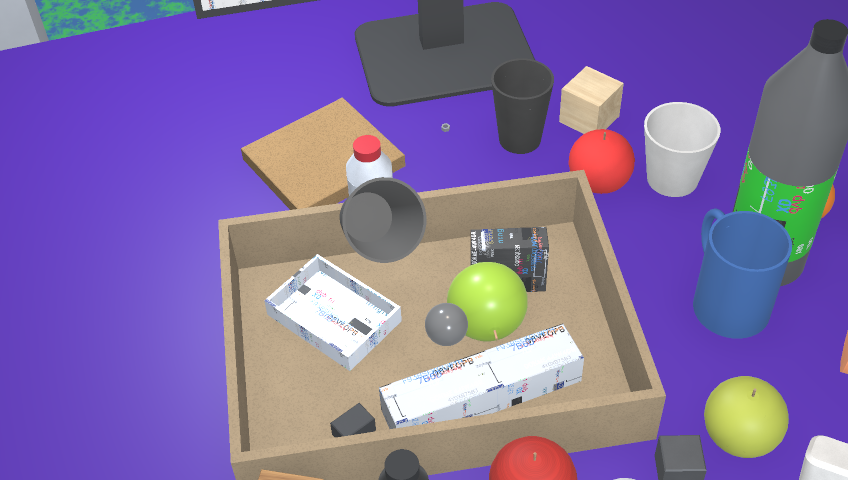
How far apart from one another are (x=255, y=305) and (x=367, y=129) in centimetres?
28.0

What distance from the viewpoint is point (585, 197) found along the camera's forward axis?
1206 mm

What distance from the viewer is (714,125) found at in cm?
126.9

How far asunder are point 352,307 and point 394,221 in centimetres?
10.2

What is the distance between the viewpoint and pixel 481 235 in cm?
117.1

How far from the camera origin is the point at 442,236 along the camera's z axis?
1263mm

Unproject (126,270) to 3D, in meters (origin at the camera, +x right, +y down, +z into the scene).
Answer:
(-0.332, 0.034, 1.257)

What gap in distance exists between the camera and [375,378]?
114.6cm

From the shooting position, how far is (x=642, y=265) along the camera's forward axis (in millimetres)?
1238

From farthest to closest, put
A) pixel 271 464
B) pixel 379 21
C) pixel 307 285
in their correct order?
pixel 379 21, pixel 307 285, pixel 271 464

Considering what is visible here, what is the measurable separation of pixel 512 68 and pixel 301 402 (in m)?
0.48

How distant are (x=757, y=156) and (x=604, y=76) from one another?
30.7 cm

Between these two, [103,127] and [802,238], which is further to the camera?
[103,127]

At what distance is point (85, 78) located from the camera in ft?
4.86

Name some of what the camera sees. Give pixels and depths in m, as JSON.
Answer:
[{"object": "cup", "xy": [517, 112], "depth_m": 1.300}, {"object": "bottle", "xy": [799, 141], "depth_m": 1.055}]

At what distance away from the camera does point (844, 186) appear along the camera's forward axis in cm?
130.7

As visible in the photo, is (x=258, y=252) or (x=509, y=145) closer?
(x=258, y=252)

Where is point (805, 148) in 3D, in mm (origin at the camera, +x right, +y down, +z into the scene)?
(359, -86, 1059)
